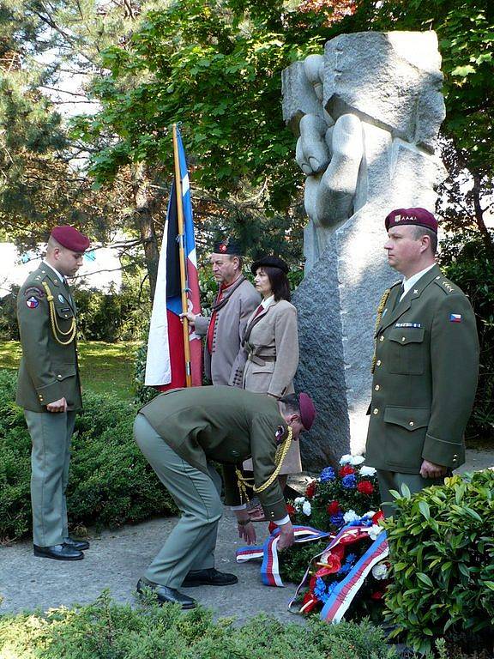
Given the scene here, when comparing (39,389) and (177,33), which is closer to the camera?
(39,389)

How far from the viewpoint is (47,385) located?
4527 millimetres

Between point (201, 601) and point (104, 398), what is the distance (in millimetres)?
3067

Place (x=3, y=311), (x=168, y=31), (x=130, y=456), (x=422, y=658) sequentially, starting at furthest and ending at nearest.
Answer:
(x=3, y=311), (x=168, y=31), (x=130, y=456), (x=422, y=658)

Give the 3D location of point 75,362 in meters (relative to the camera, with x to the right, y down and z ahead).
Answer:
(-1.17, 0.23, 4.82)

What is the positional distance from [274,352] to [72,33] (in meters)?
10.6

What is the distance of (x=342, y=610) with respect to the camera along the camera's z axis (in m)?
3.38

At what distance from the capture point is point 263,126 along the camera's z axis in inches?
368

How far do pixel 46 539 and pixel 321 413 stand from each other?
220 centimetres

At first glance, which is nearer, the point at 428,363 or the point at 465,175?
the point at 428,363

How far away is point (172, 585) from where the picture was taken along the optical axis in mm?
3764

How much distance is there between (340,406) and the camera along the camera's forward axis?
5277 mm

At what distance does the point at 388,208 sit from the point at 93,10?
31.7ft

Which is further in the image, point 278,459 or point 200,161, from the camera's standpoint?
point 200,161

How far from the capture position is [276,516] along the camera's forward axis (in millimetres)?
3645

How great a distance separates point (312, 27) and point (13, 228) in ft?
30.6

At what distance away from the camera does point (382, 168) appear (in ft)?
17.5

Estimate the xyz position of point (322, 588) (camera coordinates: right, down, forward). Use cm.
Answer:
(38, 133, 362)

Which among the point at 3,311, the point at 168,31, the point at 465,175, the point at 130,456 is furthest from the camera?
the point at 3,311

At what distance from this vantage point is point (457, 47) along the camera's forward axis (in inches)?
278

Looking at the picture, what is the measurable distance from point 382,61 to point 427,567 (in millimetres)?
3815

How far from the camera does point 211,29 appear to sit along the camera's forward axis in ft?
31.4

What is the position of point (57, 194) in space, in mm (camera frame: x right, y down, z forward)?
(-3617, -2583, 13516)
